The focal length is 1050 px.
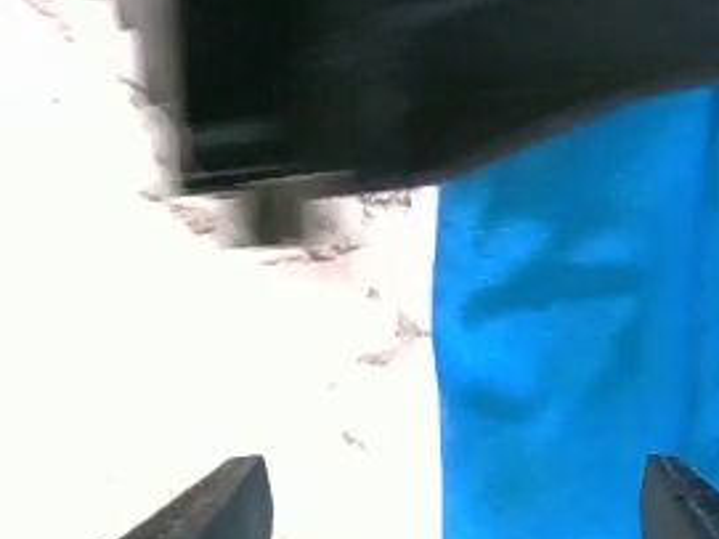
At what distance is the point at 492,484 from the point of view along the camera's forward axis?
203mm

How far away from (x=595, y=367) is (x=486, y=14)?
0.083 meters

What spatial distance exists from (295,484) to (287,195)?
0.151 m

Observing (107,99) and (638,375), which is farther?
(107,99)

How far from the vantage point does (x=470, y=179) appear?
19.3 cm

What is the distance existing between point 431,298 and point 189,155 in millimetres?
105

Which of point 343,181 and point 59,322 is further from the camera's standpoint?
point 59,322

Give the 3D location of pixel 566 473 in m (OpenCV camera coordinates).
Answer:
(0.040, 0.040, 0.198)

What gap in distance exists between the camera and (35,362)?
10.59 inches

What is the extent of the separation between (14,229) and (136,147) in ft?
0.136

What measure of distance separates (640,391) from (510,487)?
0.105ft

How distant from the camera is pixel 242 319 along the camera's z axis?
24.1cm

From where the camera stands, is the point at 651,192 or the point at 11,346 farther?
the point at 11,346

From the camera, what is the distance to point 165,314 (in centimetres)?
25.0

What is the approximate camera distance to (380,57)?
11.4cm

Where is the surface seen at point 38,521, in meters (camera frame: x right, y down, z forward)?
(-0.084, 0.067, 0.284)

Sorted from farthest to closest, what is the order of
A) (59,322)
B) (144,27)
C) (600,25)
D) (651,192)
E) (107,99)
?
(59,322), (107,99), (651,192), (600,25), (144,27)

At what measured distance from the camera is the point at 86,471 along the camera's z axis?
27.2 cm

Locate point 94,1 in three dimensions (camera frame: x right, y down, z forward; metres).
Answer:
(-0.056, -0.057, 0.235)

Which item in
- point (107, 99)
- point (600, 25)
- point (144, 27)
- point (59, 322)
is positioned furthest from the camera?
point (59, 322)

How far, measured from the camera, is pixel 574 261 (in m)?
0.191

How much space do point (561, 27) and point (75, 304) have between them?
0.518 feet

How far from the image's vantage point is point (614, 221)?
7.43 inches
